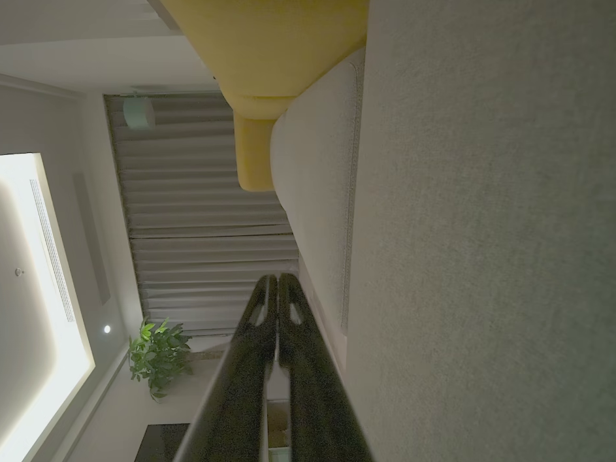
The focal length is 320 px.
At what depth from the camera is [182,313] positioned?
4010 mm

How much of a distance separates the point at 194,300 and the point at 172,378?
3.310 ft

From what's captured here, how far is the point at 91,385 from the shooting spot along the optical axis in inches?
122.86

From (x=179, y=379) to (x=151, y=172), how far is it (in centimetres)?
234.1

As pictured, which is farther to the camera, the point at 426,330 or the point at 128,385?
the point at 128,385

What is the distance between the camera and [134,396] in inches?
120.13

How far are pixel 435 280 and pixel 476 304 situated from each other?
38 mm

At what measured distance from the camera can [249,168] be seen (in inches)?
113.76

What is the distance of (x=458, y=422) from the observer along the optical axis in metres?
0.183

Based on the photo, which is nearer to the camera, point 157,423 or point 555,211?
point 555,211

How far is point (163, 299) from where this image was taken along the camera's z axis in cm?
393.1

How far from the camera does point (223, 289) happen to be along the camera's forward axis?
3998mm

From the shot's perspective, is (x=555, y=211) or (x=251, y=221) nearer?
(x=555, y=211)

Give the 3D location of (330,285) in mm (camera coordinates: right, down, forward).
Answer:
(46, 116, 683)

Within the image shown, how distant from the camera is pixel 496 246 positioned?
16.1 centimetres

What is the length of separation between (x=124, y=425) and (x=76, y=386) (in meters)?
0.686

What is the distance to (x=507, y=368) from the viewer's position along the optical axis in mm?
152

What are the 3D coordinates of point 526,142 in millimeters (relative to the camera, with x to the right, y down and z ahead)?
(91, -37, 146)

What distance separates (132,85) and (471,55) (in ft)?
11.057

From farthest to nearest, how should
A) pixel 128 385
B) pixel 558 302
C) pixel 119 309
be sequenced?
1. pixel 119 309
2. pixel 128 385
3. pixel 558 302

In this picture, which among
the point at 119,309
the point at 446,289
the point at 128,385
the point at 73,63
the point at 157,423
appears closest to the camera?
the point at 446,289

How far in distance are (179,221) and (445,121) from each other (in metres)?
3.858

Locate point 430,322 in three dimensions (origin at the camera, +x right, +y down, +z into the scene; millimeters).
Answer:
(79, 60, 212)
